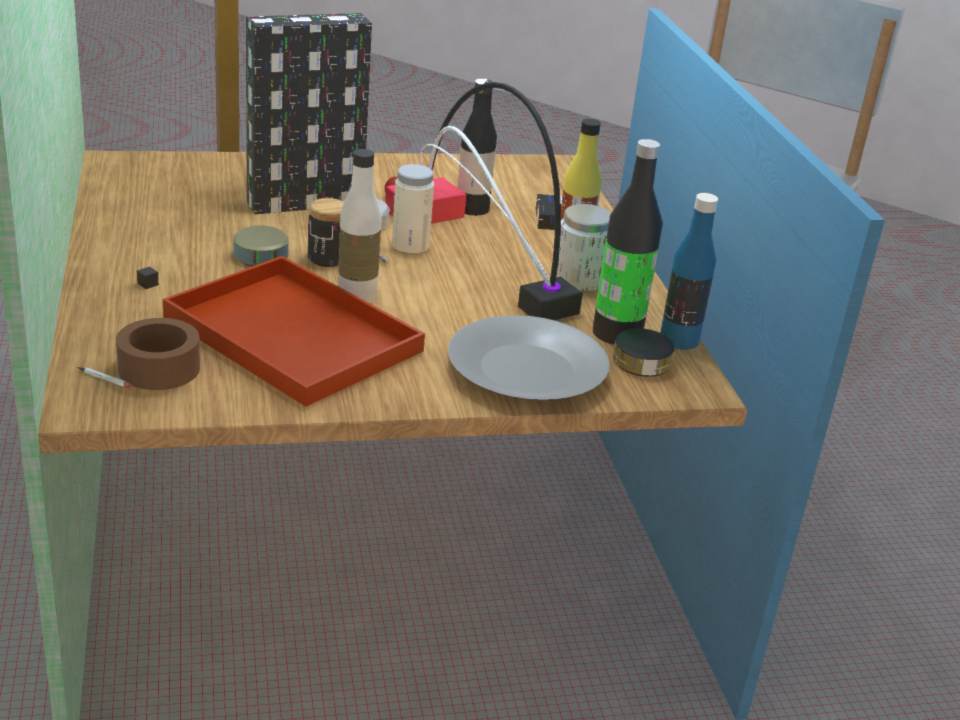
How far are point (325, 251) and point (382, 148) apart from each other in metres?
2.13

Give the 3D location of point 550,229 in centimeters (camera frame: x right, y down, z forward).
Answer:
(12.1, -22.5, 220.0)

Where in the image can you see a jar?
(583, 245)

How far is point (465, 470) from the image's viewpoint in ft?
8.55

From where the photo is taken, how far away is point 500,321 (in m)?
1.86

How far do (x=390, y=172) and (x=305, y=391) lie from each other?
2.630ft

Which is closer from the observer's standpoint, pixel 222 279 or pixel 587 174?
pixel 222 279

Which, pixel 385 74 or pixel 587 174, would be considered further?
pixel 385 74

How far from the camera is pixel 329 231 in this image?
1.97 metres

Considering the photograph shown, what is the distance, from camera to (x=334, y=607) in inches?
87.63

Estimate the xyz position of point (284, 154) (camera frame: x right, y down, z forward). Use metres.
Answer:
(-0.323, -0.340, 2.112)

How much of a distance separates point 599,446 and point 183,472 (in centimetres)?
86.6

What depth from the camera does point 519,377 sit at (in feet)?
5.80

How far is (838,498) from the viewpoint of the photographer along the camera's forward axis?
2.64 metres

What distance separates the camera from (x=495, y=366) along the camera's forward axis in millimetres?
1787

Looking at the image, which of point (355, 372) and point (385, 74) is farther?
point (385, 74)

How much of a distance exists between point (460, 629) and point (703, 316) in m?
0.72

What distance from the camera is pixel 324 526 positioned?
2413 millimetres

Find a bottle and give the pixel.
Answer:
[691, 278]
